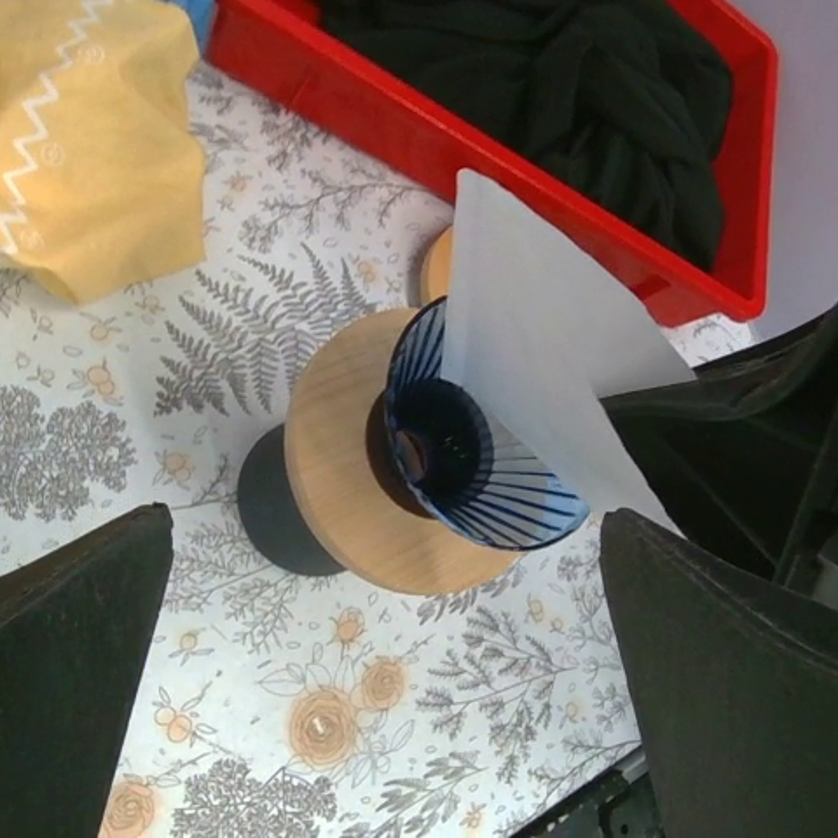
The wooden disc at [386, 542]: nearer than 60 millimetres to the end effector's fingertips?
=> no
